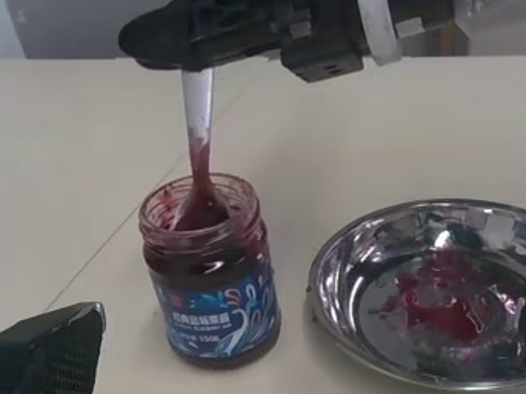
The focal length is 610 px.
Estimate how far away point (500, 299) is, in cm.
30.2
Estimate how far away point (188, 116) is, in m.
0.27
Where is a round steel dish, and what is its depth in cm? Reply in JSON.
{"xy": [422, 283], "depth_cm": 31.8}
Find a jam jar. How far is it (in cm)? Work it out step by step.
Pixel: (209, 273)
Edges: (152, 281), (269, 263)
Size in the image = sqrt((269 - 152)^2 + (281 - 263)^2) = 118 px
True size ≈ 5.2 cm
Distance = focal length * true size / size in the image = 610 * 5.2 / 118 = 26.9 cm
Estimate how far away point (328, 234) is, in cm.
37.2
